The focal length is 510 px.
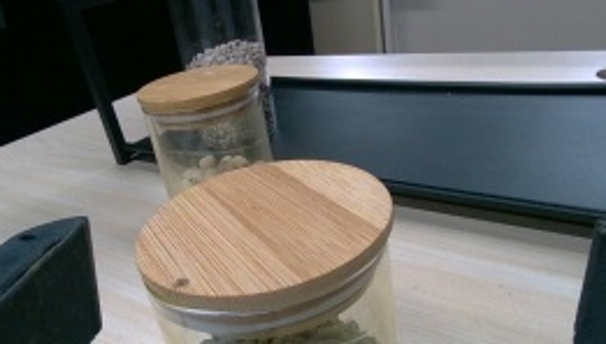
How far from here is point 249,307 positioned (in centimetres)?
11.6

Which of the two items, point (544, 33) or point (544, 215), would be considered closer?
point (544, 215)

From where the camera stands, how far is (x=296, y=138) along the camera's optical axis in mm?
442

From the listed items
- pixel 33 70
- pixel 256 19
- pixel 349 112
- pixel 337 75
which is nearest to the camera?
pixel 256 19

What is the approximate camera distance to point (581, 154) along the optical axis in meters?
0.338

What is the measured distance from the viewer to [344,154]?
1.294 feet

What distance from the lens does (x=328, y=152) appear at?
0.404 metres

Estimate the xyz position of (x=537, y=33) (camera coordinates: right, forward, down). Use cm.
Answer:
(82.9, 183.5, -48.7)

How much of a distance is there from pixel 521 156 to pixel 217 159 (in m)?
0.206

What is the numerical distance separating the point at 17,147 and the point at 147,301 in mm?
410

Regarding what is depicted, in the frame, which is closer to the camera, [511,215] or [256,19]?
[511,215]

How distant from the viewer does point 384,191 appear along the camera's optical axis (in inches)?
5.79

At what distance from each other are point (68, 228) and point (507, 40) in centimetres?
203.5

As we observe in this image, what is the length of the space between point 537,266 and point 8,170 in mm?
494

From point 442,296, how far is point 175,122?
0.166 metres

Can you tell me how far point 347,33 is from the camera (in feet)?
7.205

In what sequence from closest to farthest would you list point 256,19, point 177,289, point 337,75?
1. point 177,289
2. point 256,19
3. point 337,75

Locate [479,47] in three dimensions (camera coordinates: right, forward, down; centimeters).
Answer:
(66.7, 195.7, -46.8)

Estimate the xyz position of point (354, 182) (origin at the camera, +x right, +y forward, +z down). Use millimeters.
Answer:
(16, 155, 3)

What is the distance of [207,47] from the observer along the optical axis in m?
0.409

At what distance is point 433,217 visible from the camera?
0.996 ft

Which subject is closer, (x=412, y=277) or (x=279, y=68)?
(x=412, y=277)

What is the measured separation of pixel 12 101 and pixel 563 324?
1.057 meters
